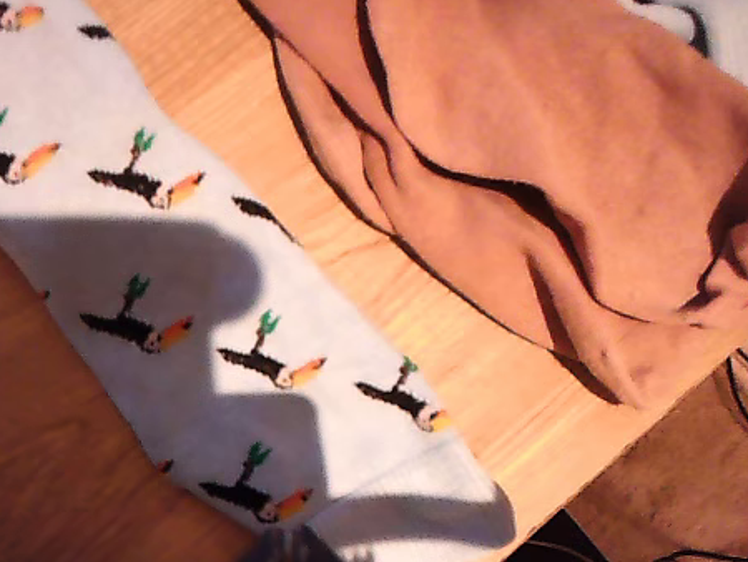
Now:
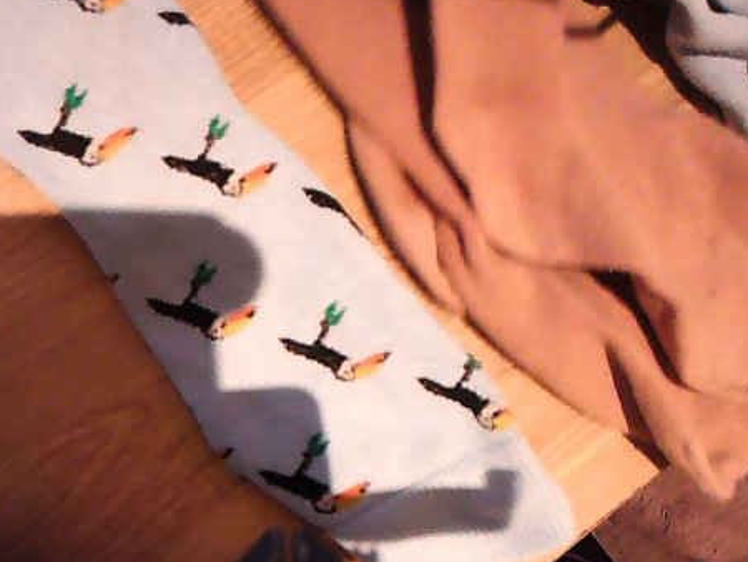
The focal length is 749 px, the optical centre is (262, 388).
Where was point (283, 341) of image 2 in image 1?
[221, 351]
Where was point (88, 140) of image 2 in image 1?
[11, 158]
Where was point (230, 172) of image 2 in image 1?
[157, 184]
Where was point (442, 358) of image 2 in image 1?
[378, 362]
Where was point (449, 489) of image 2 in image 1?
[392, 493]
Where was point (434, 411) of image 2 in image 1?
[373, 415]
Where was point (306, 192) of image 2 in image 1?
[235, 201]
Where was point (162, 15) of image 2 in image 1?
[82, 30]
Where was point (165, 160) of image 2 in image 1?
[90, 175]
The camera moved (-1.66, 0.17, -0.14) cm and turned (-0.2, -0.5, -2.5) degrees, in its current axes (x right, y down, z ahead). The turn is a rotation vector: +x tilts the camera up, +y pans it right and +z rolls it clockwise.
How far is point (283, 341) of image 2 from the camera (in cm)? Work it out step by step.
In image 1: (221, 351)
Lens distortion: small
With the camera's turn undone = (221, 351) rotated by (0.2, 0.5, 2.5) degrees = (229, 347)
Disparity in x = 229 − 283 = -54 px
Pixels from centre = 229 − 262 = -33 px
Depth = (focal length × move right − pixels from centre × move ahead) ÷ disparity = (749 × (-1.66) − (-33) × (-0.14)) ÷ (-54) = (-1243.34 − 4.62) ÷ (-54) = -1247.96 ÷ (-54) = 23.1 cm
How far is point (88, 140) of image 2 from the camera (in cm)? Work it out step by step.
In image 1: (11, 158)
Lens distortion: small
With the camera's turn undone = (11, 158) rotated by (0.2, 0.5, 2.5) degrees = (28, 145)
Disparity in x = 28 − 88 = -60 px
Pixels from centre = 28 − 262 = -234 px
Depth = (focal length × move right − pixels from centre × move ahead) ÷ disparity = (749 × (-1.66) − (-234) × (-0.14)) ÷ (-60) = (-1243.34 − 32.76) ÷ (-60) = -1276.1 ÷ (-60) = 21.3 cm
